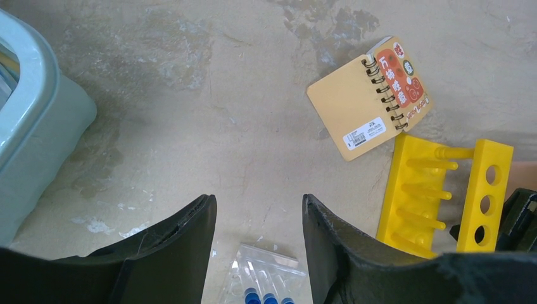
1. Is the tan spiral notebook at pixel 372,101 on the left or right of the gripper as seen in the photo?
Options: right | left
right
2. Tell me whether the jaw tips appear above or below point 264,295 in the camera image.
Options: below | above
above
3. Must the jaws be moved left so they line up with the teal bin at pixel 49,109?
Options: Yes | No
Yes
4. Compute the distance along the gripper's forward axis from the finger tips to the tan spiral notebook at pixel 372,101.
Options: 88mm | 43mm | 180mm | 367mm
180mm
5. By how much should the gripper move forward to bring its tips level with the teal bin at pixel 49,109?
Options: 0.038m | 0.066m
0.038m
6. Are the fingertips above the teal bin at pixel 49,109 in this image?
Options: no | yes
no
